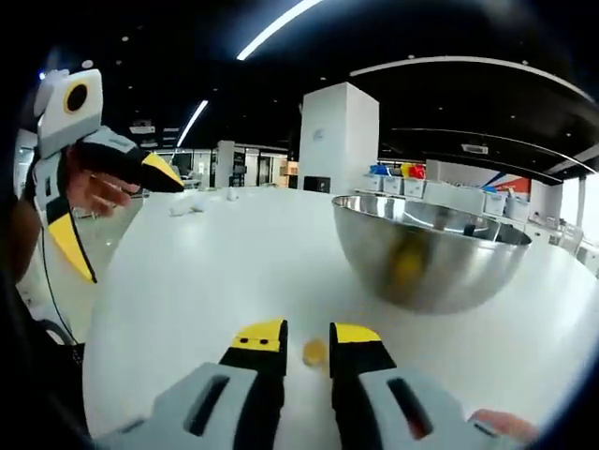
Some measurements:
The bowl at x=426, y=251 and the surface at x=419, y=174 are two hundred forty-two centimetres apart.
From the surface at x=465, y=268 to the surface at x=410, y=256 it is three centimetres.
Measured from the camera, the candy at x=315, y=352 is eleven centimetres away.
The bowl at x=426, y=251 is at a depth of nine centimetres.
